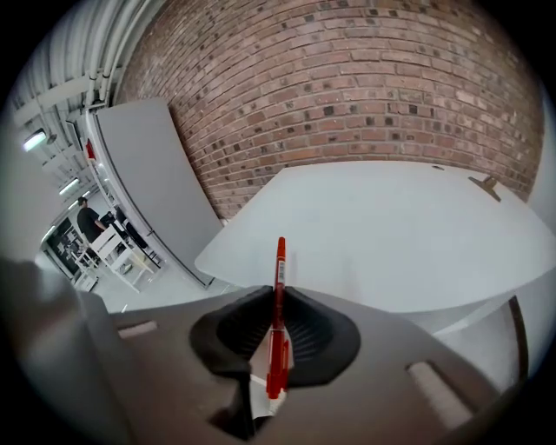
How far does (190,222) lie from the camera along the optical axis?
0.911 meters

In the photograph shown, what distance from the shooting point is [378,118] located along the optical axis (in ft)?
1.296

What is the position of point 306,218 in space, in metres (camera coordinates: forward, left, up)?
(0.293, -0.062, 0.005)

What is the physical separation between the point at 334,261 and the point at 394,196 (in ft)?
0.866

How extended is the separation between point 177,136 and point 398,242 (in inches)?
51.07

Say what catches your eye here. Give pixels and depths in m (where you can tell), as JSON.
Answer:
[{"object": "white desk", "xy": [391, 227], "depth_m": 0.209}, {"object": "red pen", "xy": [278, 324]}, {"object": "brick wall", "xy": [365, 88]}]

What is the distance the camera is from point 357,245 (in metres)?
0.202

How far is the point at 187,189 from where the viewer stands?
0.869 m

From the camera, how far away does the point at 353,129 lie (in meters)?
0.470

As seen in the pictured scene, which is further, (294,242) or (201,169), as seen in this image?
(201,169)

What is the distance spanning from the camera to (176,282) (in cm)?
114.3

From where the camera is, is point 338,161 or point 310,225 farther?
point 338,161

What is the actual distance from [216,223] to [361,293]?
4.029 ft

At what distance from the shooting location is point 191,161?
93.1cm

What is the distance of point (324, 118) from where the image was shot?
48.5cm

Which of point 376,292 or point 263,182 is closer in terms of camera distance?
point 376,292

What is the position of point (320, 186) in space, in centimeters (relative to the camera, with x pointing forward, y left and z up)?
(40.5, -13.3, 11.2)

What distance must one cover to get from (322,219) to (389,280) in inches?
6.74
